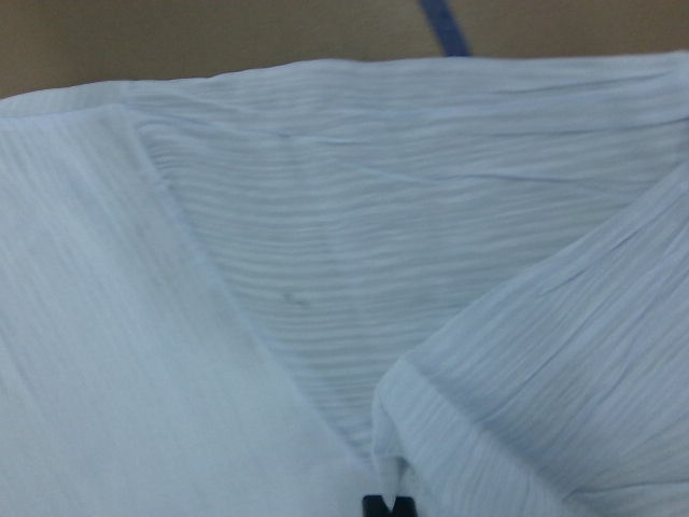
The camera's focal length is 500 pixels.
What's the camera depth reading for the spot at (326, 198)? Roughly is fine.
approx. 218 mm
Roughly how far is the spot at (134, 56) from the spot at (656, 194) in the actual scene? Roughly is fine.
approx. 234 mm
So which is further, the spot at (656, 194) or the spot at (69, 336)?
the spot at (69, 336)
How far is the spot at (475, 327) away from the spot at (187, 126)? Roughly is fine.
approx. 157 mm
